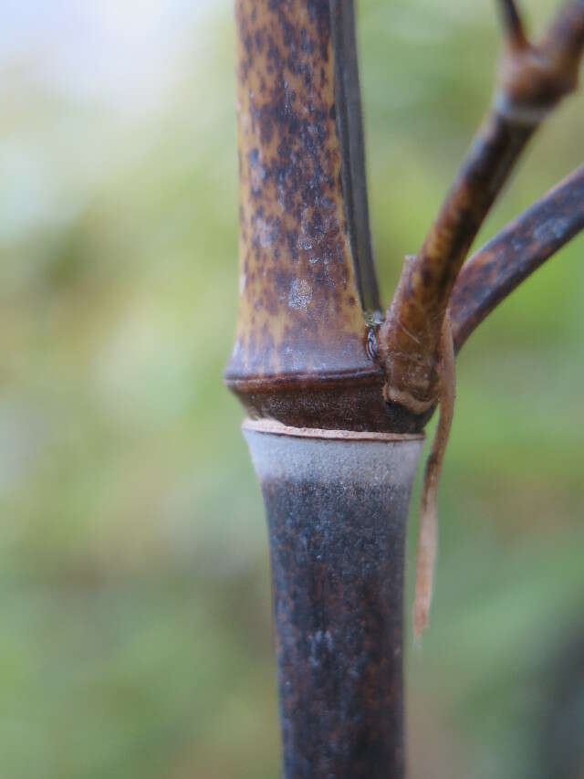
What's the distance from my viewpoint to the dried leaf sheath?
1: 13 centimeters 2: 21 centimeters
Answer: 1
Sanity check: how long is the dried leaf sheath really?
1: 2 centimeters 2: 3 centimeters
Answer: 2
